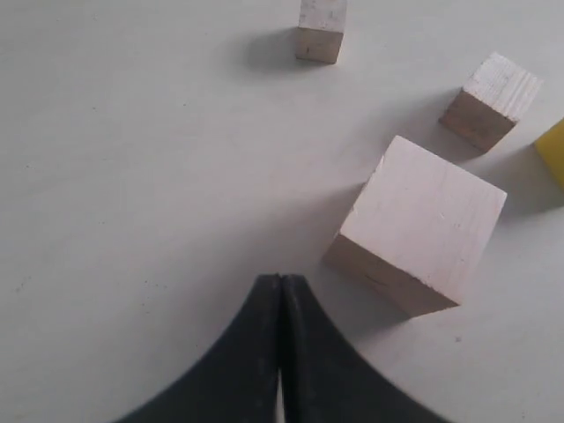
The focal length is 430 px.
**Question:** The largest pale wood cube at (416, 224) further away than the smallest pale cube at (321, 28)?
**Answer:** nope

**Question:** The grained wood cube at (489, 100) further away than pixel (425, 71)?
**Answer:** nope

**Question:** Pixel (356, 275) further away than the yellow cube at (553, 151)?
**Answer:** nope

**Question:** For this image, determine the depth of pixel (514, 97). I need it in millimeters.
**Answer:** 336

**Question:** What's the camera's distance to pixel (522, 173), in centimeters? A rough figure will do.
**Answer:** 37

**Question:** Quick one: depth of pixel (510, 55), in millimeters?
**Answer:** 413

